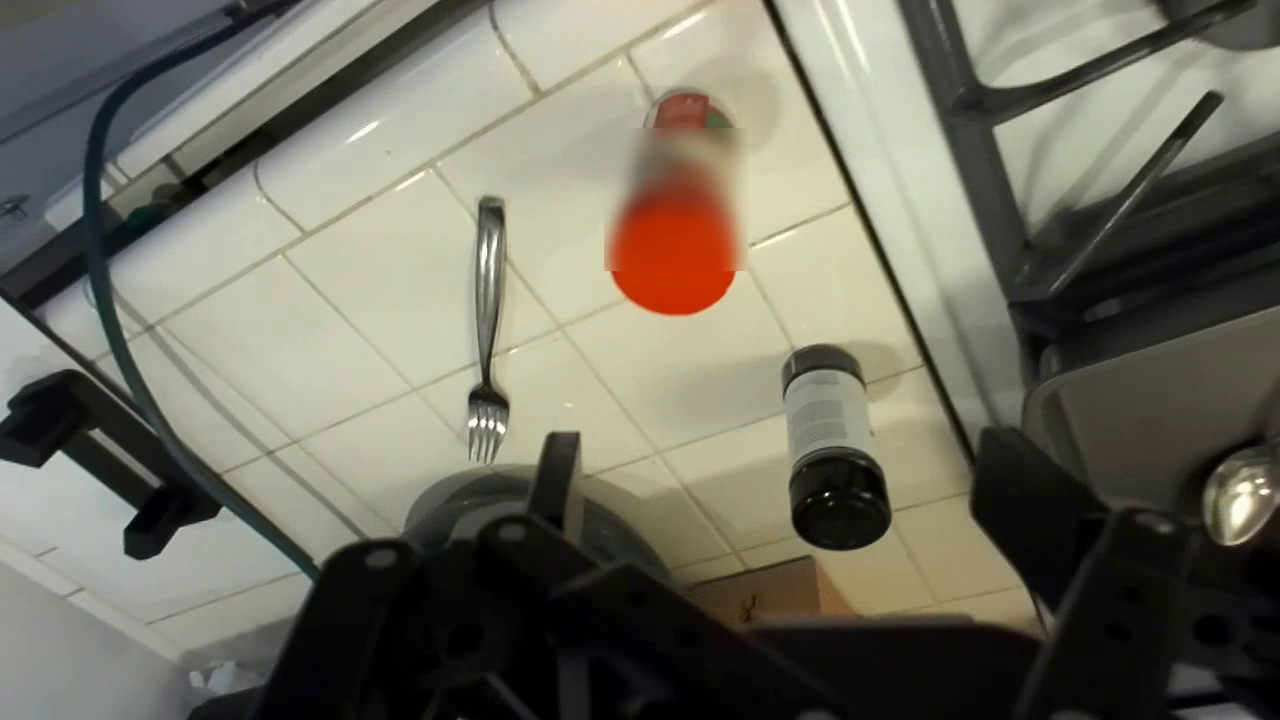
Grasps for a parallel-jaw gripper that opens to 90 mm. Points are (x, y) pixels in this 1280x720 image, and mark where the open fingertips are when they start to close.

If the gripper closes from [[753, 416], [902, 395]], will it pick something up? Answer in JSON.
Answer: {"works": false, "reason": "misses"}

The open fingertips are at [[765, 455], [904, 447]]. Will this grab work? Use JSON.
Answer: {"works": true}

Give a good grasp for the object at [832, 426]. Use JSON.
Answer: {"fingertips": [[765, 478], [905, 467]]}

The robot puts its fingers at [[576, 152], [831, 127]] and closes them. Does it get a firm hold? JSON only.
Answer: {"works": false, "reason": "slips"}

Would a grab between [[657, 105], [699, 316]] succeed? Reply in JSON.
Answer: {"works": true}

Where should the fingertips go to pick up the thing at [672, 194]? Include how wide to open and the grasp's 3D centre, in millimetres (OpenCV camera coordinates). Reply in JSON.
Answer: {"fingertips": [[591, 207], [768, 234]], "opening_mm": 66, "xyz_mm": [12, -53, 269]}

